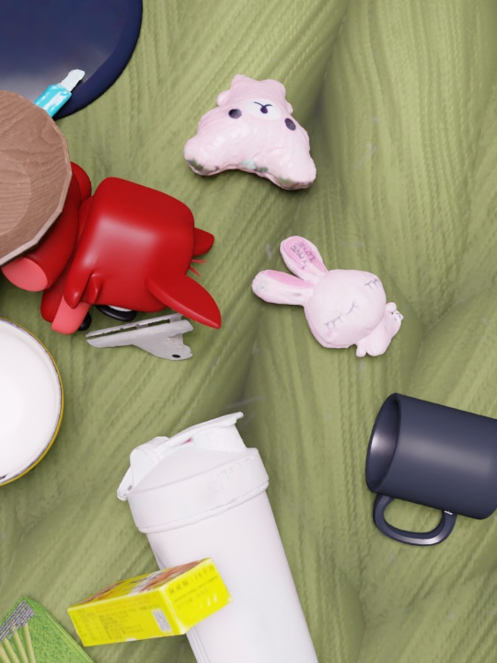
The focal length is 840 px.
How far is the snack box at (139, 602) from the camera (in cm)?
52.9
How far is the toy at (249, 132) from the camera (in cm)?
63.6
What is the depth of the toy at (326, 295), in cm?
61.8
